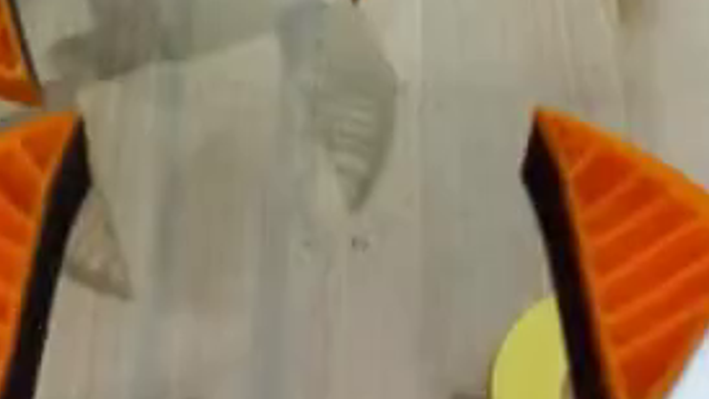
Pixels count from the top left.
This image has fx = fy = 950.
Q: Range to the spot at pixel (381, 156)?
A: I'd estimate 41.7cm.
Q: In this photo, does the spot at pixel (456, 239) lie less than 20cm from the point the shot was taken from? Return a boolean.
A: false
Q: Can you tell how far the spot at pixel (645, 252) is from the camera?
A: Around 14.9cm.
Q: What's the depth of the spot at pixel (469, 229) in this frame?
A: 40.6cm or so.
